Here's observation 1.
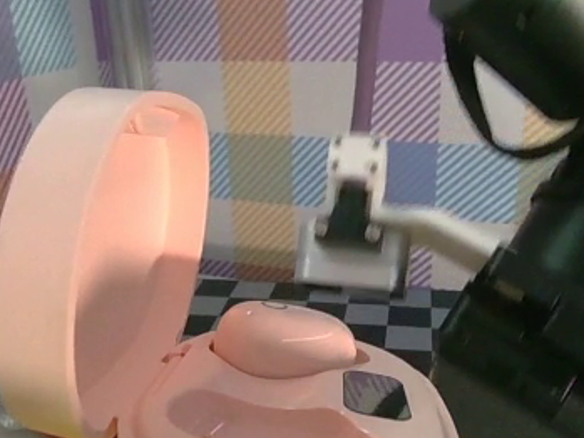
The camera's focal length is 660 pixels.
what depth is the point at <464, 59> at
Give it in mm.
Approx. 226 mm.

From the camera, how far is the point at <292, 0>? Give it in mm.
Approx. 752 mm.

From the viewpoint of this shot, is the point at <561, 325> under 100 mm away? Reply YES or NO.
NO.

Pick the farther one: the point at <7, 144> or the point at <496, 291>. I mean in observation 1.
The point at <7, 144>.

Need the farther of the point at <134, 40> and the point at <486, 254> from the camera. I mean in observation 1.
The point at <134, 40>.

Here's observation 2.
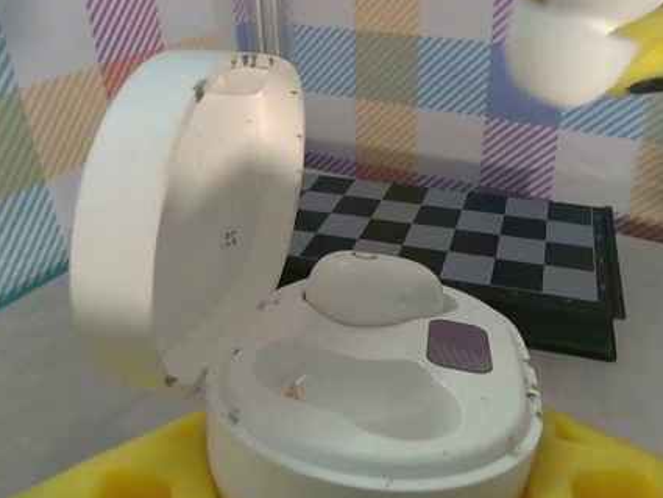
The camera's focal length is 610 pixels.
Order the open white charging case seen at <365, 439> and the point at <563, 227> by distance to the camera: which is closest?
The open white charging case seen at <365, 439>.

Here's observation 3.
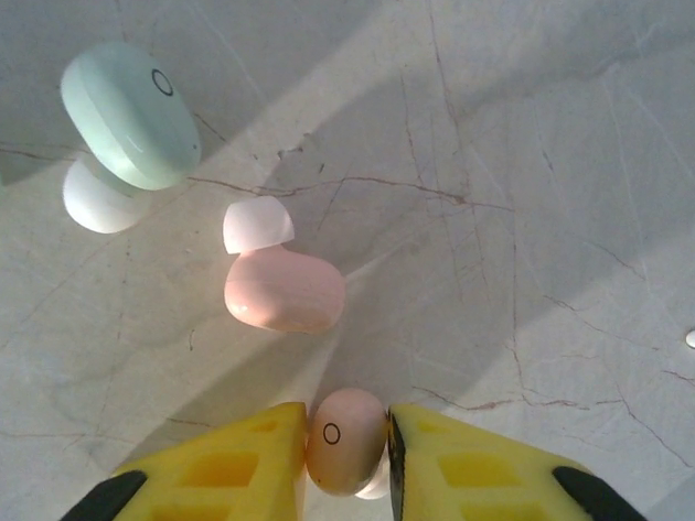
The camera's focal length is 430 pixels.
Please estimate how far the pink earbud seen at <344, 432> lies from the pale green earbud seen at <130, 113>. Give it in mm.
Approx. 66 mm.

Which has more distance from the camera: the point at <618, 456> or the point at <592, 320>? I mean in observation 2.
The point at <592, 320>.

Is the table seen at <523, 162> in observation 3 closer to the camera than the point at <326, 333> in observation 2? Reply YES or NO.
NO.

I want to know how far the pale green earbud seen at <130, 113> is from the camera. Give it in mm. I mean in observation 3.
Approx. 60 mm.

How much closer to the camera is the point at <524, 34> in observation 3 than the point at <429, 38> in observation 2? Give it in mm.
616 mm.

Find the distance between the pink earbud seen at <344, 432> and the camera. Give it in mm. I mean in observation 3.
Approx. 84 mm.

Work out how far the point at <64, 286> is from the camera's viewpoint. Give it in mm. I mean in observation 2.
Approx. 573 mm.

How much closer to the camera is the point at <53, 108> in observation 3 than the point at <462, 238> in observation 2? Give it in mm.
469 mm.

